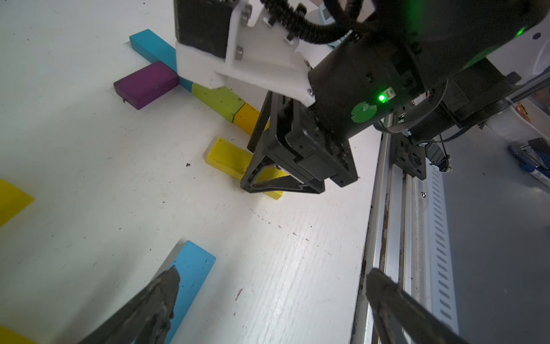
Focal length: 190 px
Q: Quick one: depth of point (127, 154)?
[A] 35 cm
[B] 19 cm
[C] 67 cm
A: [B]
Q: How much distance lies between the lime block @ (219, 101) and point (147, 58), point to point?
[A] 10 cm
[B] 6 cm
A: [A]
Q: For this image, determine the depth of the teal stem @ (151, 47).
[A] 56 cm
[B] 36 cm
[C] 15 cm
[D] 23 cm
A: [D]
